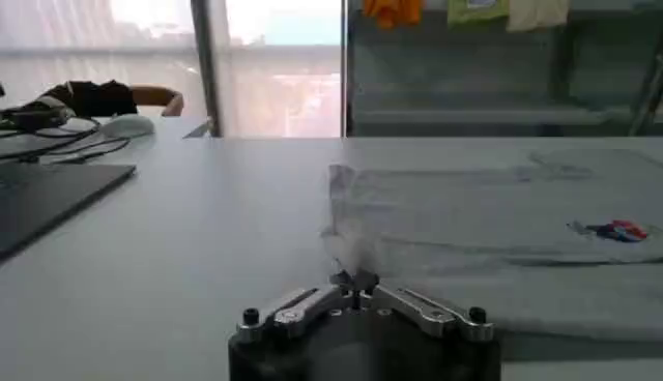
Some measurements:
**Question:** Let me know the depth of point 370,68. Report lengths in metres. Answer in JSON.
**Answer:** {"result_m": 1.49}

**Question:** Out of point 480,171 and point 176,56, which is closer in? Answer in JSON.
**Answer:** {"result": "point 480,171"}

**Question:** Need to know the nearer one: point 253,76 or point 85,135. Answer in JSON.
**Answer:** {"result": "point 85,135"}

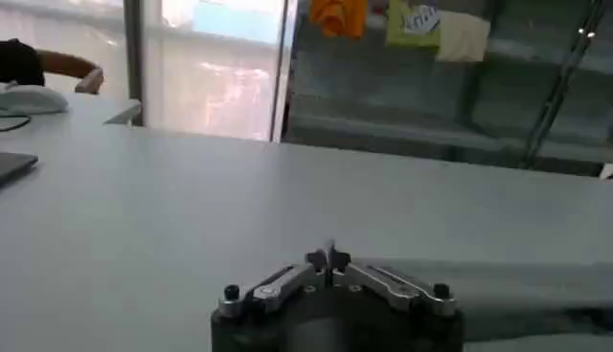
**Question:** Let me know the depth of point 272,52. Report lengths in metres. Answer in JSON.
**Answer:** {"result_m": 1.55}

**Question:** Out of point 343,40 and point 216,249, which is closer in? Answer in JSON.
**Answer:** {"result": "point 216,249"}

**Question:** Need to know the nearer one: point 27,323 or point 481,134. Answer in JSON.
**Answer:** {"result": "point 27,323"}

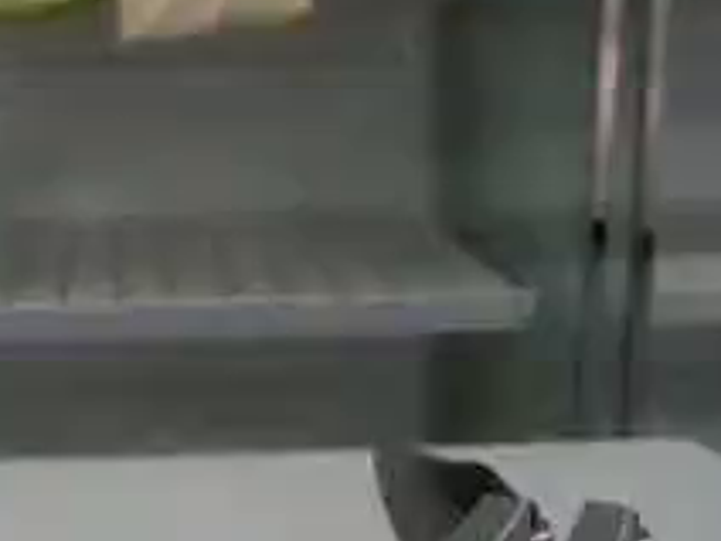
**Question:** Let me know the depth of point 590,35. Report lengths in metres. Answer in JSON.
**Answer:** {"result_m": 1.06}

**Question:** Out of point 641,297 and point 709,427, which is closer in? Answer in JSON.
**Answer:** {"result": "point 641,297"}

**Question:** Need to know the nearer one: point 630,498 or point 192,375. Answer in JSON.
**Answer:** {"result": "point 630,498"}

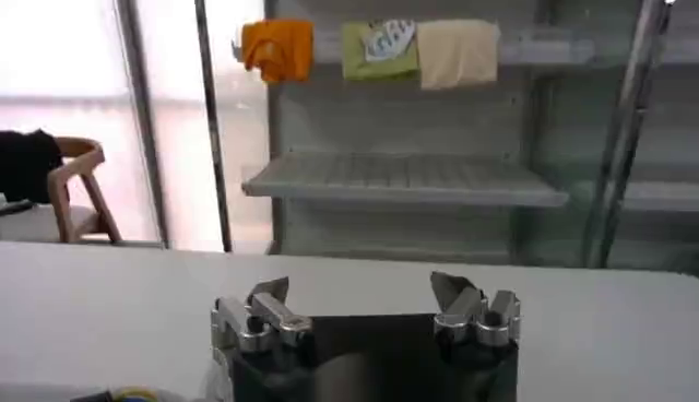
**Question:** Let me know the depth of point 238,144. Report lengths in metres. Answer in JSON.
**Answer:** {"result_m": 1.62}

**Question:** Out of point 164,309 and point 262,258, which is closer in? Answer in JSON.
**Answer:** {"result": "point 164,309"}

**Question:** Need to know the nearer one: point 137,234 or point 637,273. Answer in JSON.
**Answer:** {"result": "point 637,273"}

